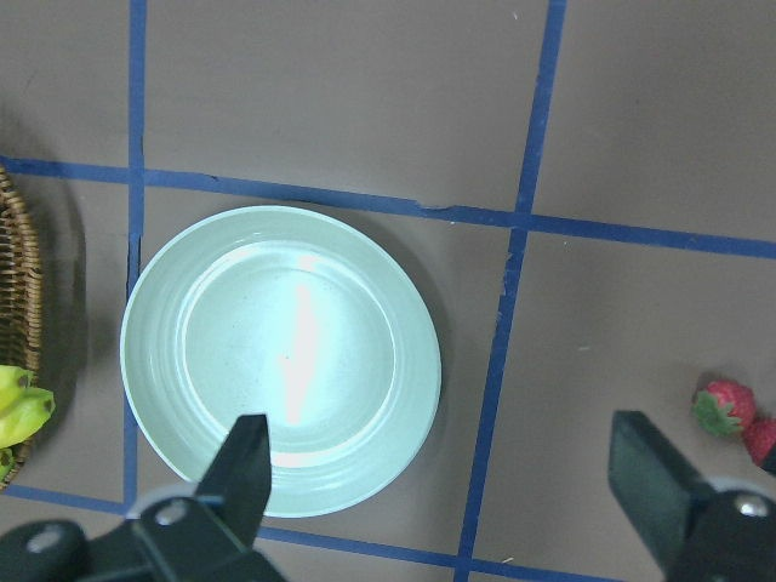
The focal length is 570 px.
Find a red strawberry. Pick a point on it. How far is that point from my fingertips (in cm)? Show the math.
Where the fingertips would meet: at (438, 426), depth ≈ 15.9 cm
Red strawberry: at (723, 406), depth ≈ 32.6 cm
Ahead = object depth - fingertip depth = 32.6 - 15.9 = 16.7 cm
Right of the fingertips ≈ 17.6 cm
Down from the fingertips ≈ 2.9 cm
Straight-line distance = sqrt(ahead^2 + right^2 + down^2) = sqrt(16.7^2 + 17.6^2 + 2.9^2) = 24.4 cm
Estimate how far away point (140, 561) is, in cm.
9.0
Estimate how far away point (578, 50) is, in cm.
31.6
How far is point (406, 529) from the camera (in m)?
0.39
